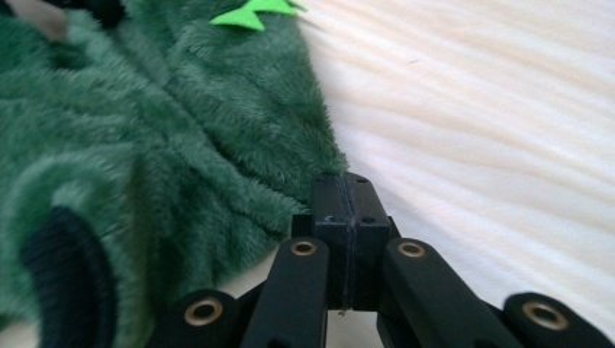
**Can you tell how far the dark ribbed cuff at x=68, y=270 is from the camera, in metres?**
0.067

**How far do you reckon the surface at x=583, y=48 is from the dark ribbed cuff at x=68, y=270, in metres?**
0.210

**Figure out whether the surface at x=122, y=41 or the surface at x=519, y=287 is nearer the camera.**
surface at x=519, y=287

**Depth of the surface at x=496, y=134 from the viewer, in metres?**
0.130

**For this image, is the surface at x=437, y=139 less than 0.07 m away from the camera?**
No.

